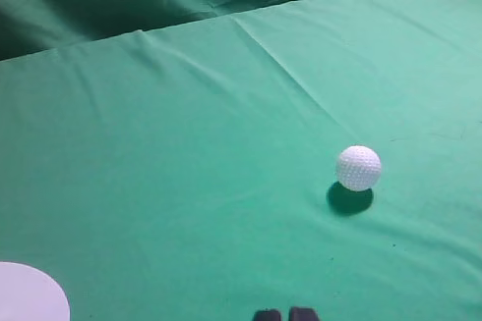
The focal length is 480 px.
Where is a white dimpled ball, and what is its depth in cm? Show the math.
Position in the image: (358, 169)
Edges: (336, 168), (381, 168)
Span in the image = 381 - 336 = 45 px
True span ≈ 3.8 cm
Distance = focal length * true span / span in the image = 480 * 3.8 / 45 = 40.5 cm
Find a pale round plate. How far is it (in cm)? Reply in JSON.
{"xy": [17, 314], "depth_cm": 33.9}
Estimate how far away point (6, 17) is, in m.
0.59
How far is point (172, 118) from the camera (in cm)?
51.5
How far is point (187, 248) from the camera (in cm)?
38.8
